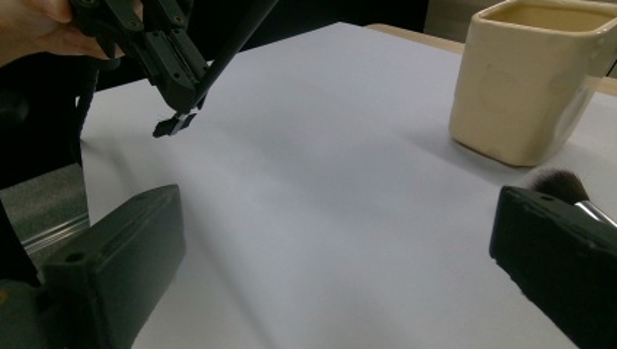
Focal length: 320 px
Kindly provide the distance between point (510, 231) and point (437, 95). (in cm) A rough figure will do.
32 cm.
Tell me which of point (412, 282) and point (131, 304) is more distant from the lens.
Point (412, 282).
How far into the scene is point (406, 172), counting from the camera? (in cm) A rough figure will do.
27 cm.
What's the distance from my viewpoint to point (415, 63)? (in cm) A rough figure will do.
45 cm.
